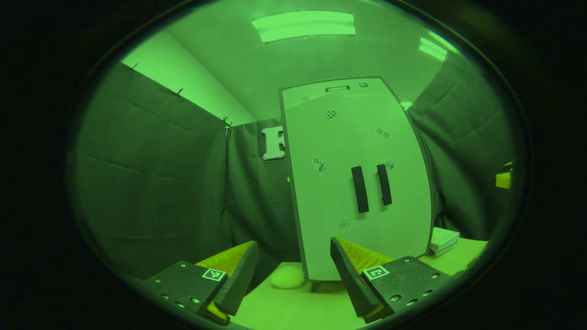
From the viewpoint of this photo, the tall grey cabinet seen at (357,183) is 44 centimetres away.
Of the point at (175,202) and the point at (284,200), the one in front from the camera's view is the point at (175,202).
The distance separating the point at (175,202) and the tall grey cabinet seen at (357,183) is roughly 94 centimetres.
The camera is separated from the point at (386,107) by 51 centimetres.
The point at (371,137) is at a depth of 48 centimetres.
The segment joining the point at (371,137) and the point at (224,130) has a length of 139 centimetres.
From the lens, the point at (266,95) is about 251 centimetres away.
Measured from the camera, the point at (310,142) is 55 centimetres away.
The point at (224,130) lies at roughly 138 centimetres from the camera.
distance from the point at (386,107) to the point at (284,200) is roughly 93 centimetres
